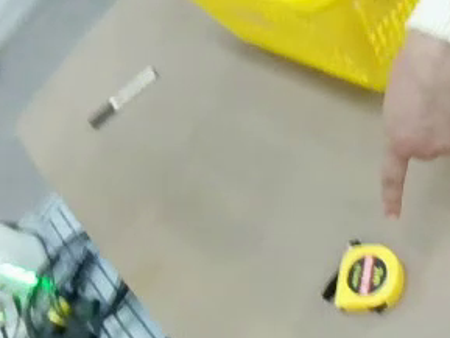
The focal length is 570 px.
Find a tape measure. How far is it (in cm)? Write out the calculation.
Pixel: (369, 279)
Endpoints: (352, 310), (387, 248)
Apparent size = √((387 − 352)² + (310 − 248)²) = 71 px
Real size ≈ 6.4 cm
Depth = focal length × real size ÷ apparent size = 570 × 6.4 ÷ 71 = 51.4 cm
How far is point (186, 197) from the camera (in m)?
0.69
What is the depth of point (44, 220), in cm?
106.5
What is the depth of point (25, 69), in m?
3.38
